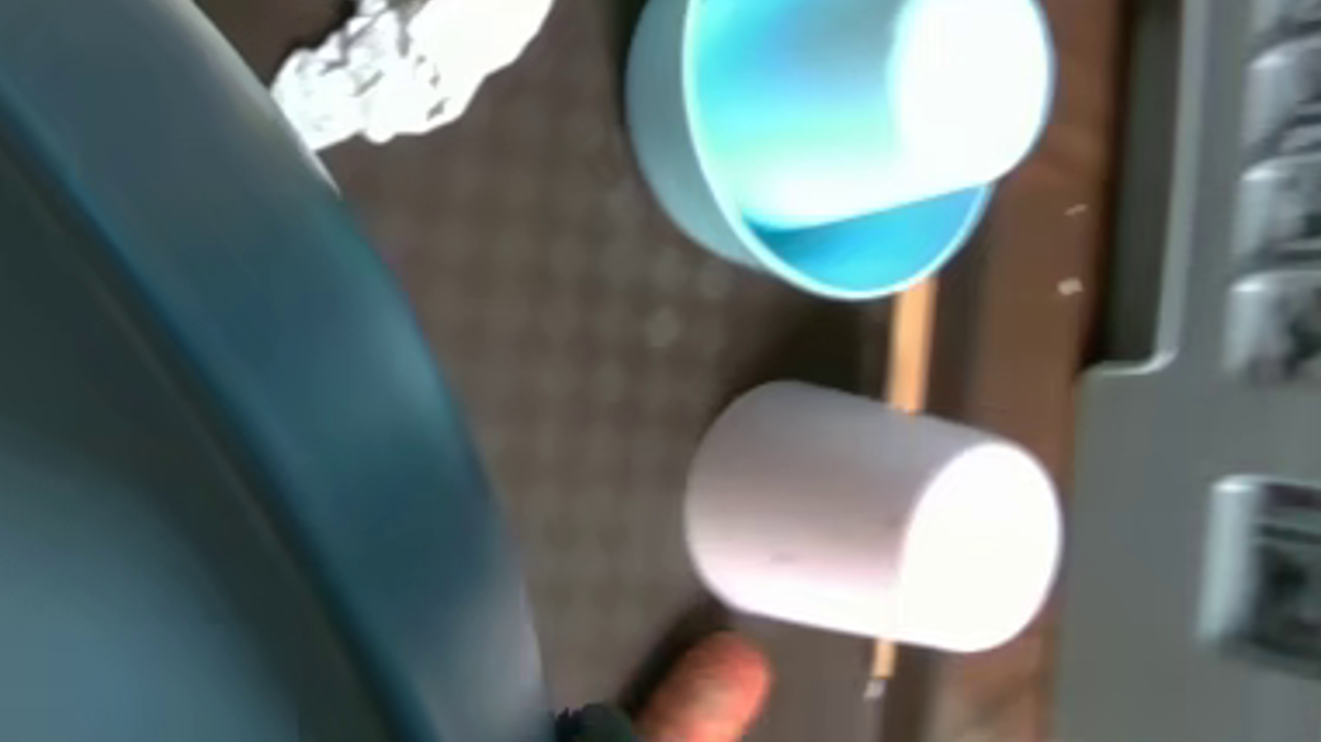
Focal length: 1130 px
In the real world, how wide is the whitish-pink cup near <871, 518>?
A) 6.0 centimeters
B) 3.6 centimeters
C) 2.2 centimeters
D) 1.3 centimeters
A
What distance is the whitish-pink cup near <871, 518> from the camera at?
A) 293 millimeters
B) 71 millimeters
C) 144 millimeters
A
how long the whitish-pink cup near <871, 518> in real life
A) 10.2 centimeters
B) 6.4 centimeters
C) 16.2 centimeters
A
